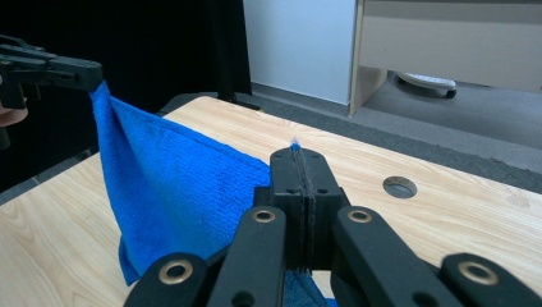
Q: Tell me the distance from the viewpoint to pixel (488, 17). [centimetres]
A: 111.5 centimetres
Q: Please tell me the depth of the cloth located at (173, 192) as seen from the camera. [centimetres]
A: 16.8 centimetres
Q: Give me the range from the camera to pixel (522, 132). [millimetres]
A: 1423 millimetres
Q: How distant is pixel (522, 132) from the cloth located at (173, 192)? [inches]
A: 73.0 inches
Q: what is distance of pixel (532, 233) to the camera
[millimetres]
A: 350 millimetres
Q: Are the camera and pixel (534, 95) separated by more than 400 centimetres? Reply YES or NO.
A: NO
